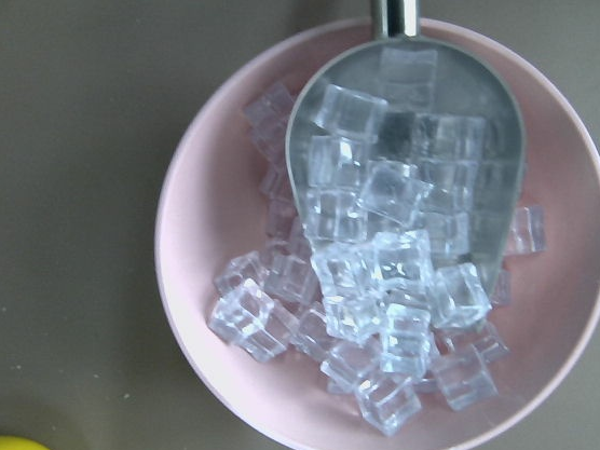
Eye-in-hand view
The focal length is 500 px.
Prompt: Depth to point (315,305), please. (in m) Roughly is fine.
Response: Approximately 0.26 meters.

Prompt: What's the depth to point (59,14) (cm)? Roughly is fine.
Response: It's 31 centimeters away.

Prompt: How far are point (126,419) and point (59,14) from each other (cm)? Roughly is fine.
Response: I get 26 centimeters.

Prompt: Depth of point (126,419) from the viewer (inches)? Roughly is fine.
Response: Somewhere near 13 inches.

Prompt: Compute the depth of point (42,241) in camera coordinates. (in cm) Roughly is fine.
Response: Close to 33 centimeters.

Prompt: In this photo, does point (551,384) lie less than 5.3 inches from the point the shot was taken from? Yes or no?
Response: No.

